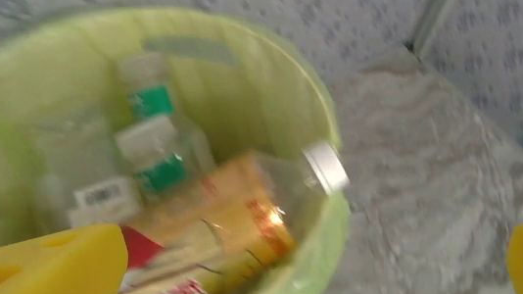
Looking down the gripper's axis, how far ahead of the tips is the plastic bottles at (x=154, y=150)?
=> 16 centimeters forward.
Compute the lateral displacement of the orange-labelled bottle at (x=227, y=228) from the center of the fingertips.
=> It comes to 5 centimeters left.
How far apart sideways are the gripper tips and the plastic bottles at (x=154, y=150), and in what direction?
=> 11 centimeters left to line up with the plastic bottles at (x=154, y=150).
What is the projected distance from the fingertips to the orange-labelled bottle at (x=227, y=228) along the approach direction?
=> Approx. 9 centimeters.
